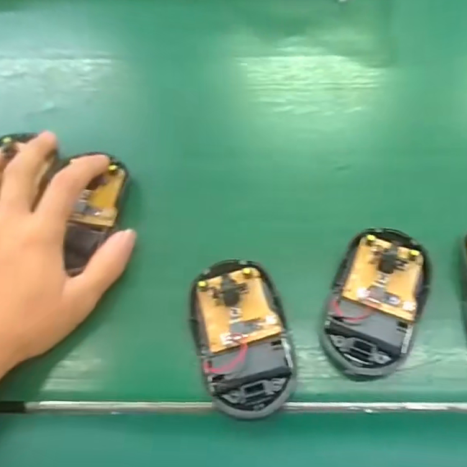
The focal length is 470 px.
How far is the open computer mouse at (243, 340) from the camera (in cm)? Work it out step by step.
Edges: (223, 261), (262, 418)
Actual size ≈ 10.1 cm
Size in the image = √((262 − 223)² + (418 − 261)²) = 162 px
Depth = focal length × actual size / size in the image = 470 × 10.1 / 162 = 29.3 cm
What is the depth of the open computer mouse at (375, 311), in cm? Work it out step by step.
Edges: (398, 230), (352, 375)
Actual size ≈ 9.8 cm
Size in the image = √((398 − 352)² + (375 − 230)²) = 152 px
Depth = focal length × actual size / size in the image = 470 × 9.8 / 152 = 30.3 cm
